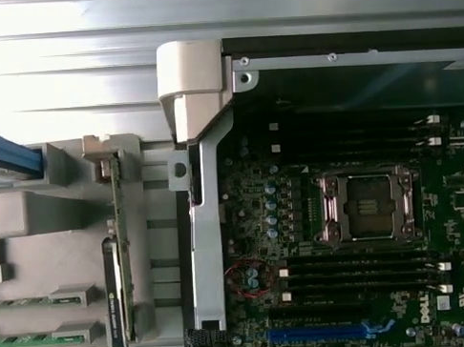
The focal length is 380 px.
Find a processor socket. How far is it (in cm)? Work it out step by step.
Pixel: (367, 201)
Edges: (322, 209), (412, 203)
Span in the image = √((412 - 322)² + (209 - 203)²) = 90 px
Actual span ≈ 8.5 cm
Depth = focal length · actual span / span in the image = 380 · 8.5 / 90 = 35.9 cm
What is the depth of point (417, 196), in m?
0.356
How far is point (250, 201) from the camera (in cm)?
35.9
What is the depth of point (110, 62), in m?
0.389
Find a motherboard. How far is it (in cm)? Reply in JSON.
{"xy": [358, 217], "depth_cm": 35.4}
